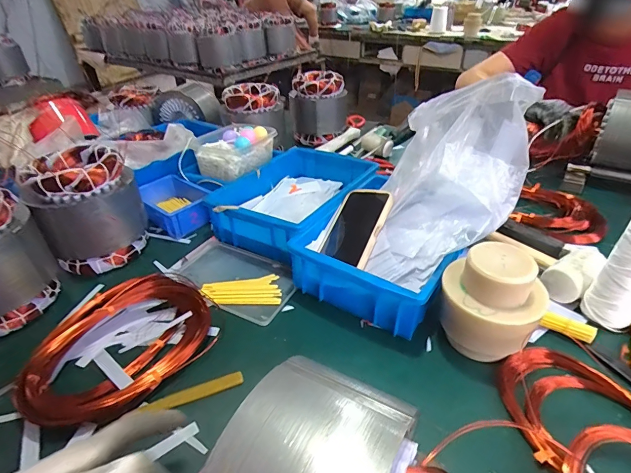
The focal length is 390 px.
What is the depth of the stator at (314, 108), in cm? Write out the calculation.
Opposite edges: (316, 69), (316, 146)
Real span ≈ 20.7 cm
Span in pixels = 146 - 69 = 77 px
Depth = focal length × real span / span in pixels = 390 × 20.7 / 77 = 104.8 cm
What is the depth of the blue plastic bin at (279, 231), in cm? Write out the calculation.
Opposite edges: (214, 234), (377, 166)
Real span ≈ 31.8 cm
Span in pixels = √((377 - 214)² + (234 - 166)²) = 177 px
Depth = focal length × real span / span in pixels = 390 × 31.8 / 177 = 70.1 cm
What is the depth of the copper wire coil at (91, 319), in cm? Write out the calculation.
Opposite edges: (26, 419), (196, 288)
Real span ≈ 27.0 cm
Span in pixels = √((196 - 26)² + (419 - 288)²) = 215 px
Depth = focal length × real span / span in pixels = 390 × 27.0 / 215 = 49.0 cm
